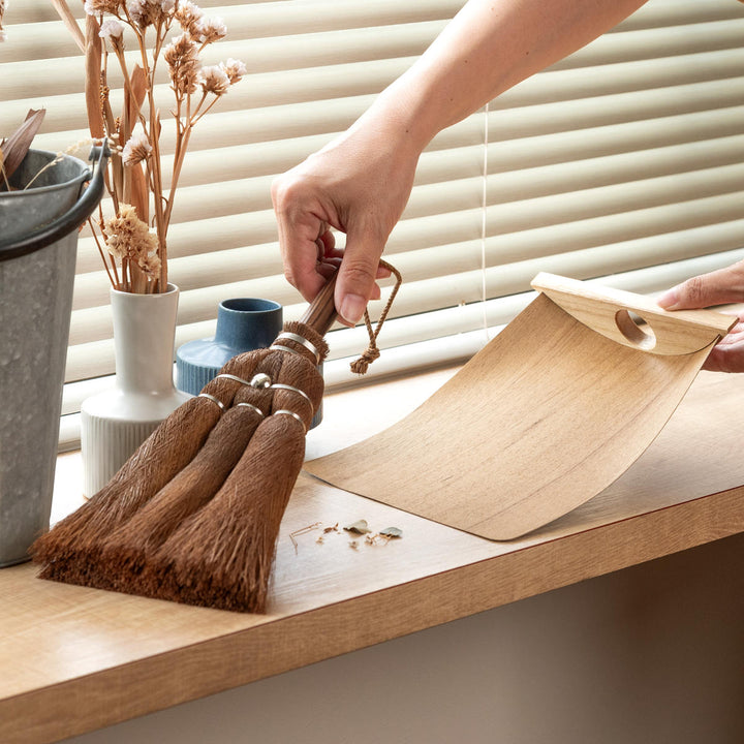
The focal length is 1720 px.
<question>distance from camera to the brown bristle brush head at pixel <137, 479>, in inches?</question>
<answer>54.2</answer>
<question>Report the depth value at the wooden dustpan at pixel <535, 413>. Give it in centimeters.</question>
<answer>165.2</answer>
